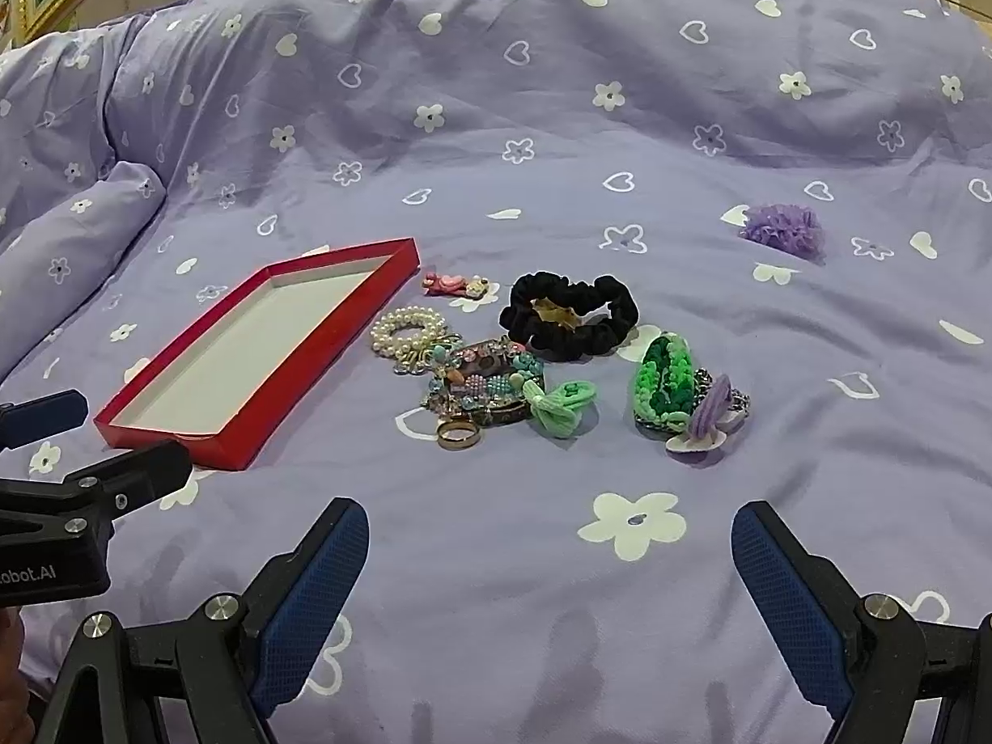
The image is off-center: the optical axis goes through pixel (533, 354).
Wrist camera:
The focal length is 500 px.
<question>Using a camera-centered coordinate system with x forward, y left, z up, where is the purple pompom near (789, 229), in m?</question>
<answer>[0.388, -0.213, 0.120]</answer>
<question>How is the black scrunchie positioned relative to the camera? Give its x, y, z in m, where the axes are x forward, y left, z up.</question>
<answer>[0.314, -0.032, 0.017]</answer>
